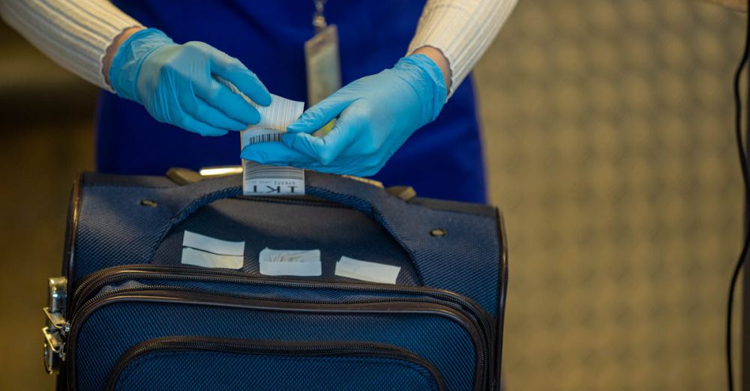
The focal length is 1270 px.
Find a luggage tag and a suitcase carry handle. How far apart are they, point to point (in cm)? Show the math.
Luggage tag: pixel (269, 134), depth: about 105.0 cm
Suitcase carry handle: pixel (315, 189), depth: about 110.5 cm
Offset across the image: about 5.7 cm
Depth offset = 110.5 - 105.0 = 5.5 cm
Distance = sqrt(offset across the image^2 + depth offset^2) = sqrt(5.7^2 + 5.5^2) = 7.9 cm
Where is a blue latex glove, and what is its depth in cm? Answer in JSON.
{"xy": [361, 120], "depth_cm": 106.7}
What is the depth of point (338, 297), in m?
1.064
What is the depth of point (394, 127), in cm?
112.0
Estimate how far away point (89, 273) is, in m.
1.073
